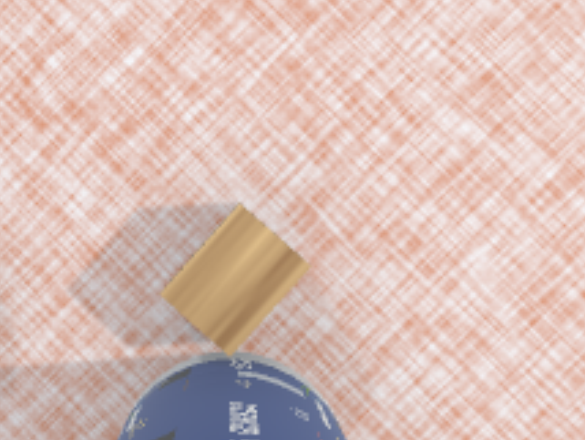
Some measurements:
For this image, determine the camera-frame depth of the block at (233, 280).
around 27.4 cm
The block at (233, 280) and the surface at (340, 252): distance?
around 4.4 cm
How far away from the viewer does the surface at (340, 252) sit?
around 30.6 cm
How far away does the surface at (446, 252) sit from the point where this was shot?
around 30.8 cm
